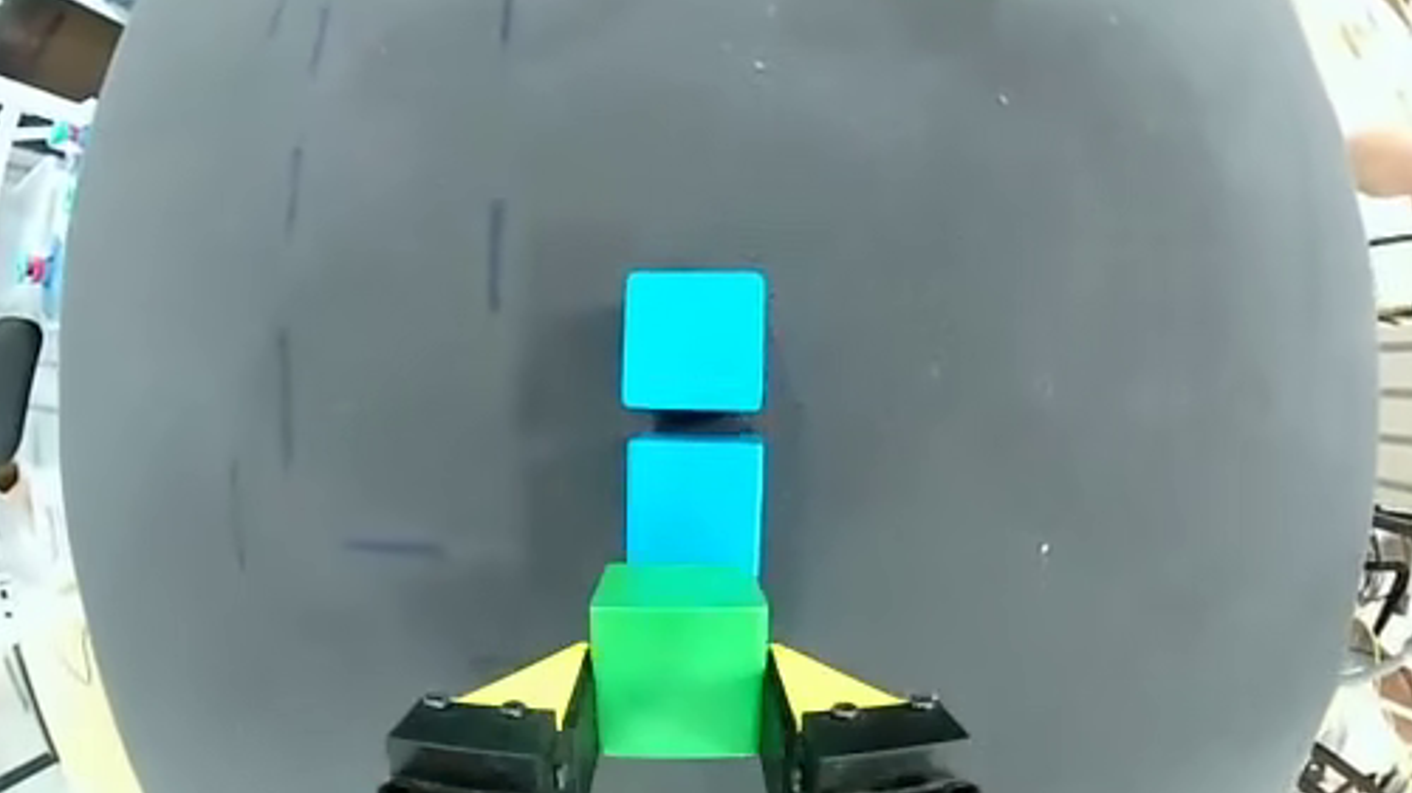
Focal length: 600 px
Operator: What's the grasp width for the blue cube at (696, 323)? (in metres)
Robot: 0.030 m
